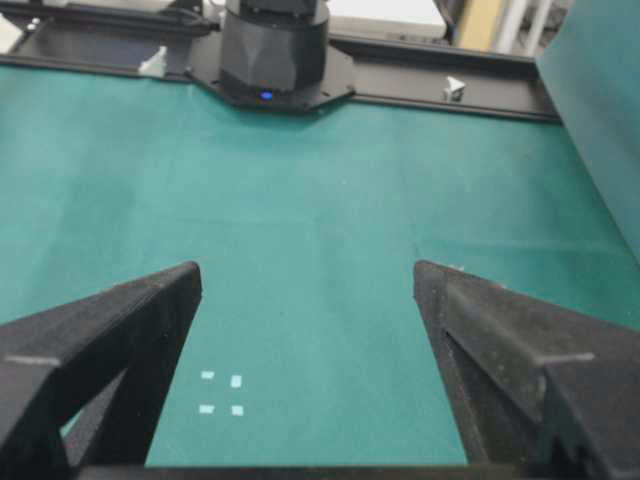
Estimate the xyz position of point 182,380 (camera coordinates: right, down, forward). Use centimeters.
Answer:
(-8.9, 8.9, 43.9)

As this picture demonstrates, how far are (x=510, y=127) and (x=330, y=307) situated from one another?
15.27 inches

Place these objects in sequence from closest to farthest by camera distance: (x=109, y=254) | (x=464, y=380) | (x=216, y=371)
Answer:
(x=464, y=380)
(x=216, y=371)
(x=109, y=254)

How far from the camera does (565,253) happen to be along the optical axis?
0.61 meters

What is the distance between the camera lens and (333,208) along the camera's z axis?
23.95 inches

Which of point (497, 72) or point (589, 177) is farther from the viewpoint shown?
point (497, 72)

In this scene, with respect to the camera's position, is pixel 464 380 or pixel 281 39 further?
pixel 281 39

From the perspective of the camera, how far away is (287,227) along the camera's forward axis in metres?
0.58

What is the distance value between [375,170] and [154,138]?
223 millimetres

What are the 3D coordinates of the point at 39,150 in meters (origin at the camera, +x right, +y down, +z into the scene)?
(-0.252, -0.091, 0.596)

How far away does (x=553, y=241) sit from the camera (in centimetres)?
62.2

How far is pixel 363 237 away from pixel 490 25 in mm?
1365

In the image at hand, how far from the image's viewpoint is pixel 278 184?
0.62 metres

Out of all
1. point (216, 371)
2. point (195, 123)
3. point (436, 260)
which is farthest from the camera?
point (195, 123)

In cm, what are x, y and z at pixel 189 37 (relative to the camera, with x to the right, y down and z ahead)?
(-15.5, -26.2, 80.4)

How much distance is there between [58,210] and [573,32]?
61.2 cm

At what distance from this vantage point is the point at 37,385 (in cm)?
8.3

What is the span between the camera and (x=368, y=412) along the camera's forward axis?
0.45 m

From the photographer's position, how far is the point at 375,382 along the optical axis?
1.530 feet

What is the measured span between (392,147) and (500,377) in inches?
24.16

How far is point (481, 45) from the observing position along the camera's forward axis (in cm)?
177.0

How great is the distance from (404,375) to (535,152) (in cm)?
37.8
